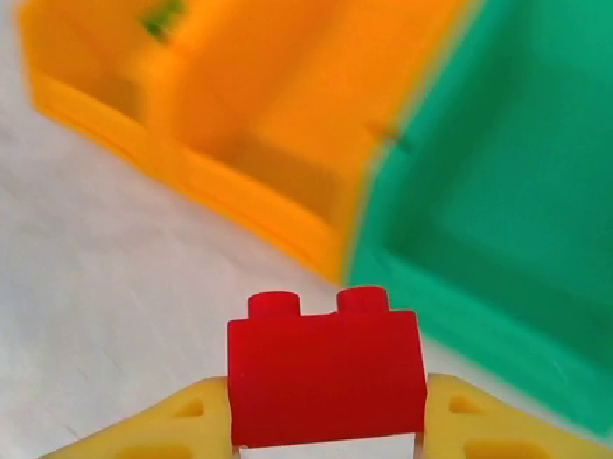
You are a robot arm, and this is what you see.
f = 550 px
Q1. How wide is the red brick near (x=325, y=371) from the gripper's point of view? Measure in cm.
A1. 1.9 centimetres.

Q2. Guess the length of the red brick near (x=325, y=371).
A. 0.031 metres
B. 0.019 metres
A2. A

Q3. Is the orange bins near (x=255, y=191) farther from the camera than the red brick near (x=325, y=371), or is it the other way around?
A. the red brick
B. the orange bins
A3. B

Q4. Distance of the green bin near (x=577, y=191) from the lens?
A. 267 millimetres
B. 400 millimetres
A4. A

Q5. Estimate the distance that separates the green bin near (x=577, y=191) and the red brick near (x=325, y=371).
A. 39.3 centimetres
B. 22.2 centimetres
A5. B

